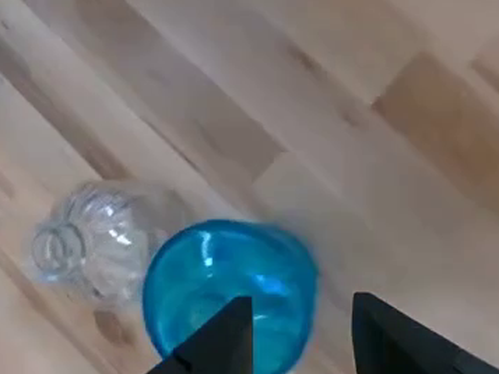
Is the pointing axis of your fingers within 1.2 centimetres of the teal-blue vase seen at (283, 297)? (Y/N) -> N
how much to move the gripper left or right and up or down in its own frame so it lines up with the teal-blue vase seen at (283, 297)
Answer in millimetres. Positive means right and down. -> [-2, 26]
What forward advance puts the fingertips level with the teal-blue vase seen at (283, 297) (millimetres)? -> 56
